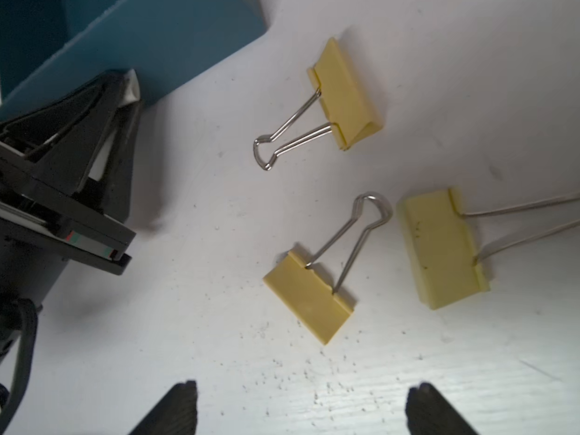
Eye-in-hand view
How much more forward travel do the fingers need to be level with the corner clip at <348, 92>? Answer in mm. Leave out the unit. 121
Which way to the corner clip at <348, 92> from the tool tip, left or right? right
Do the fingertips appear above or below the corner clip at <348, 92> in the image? below
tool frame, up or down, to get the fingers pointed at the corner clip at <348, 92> up
